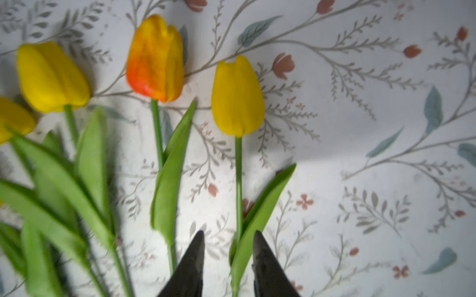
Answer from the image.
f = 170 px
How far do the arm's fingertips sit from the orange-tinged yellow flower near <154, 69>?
My estimate: 10.2 centimetres.
